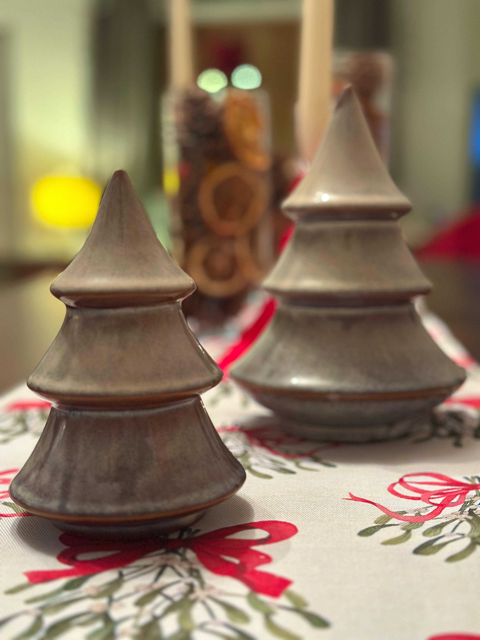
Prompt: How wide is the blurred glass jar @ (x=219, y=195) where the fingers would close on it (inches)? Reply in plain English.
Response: To fit around the blurred glass jar @ (x=219, y=195), the fingers should spread 3.4 inches.

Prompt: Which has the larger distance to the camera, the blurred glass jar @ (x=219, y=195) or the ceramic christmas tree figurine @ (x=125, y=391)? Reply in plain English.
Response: Comparing the ceramic christmas tree figurine @ (x=125, y=391) and the blurred glass jar @ (x=219, y=195), the more distant object is the blurred glass jar.

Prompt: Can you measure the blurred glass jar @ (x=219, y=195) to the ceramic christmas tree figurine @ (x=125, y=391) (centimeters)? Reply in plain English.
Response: Going straight from the blurred glass jar @ (x=219, y=195) to the ceramic christmas tree figurine @ (x=125, y=391) covers 47.9 centimeters.

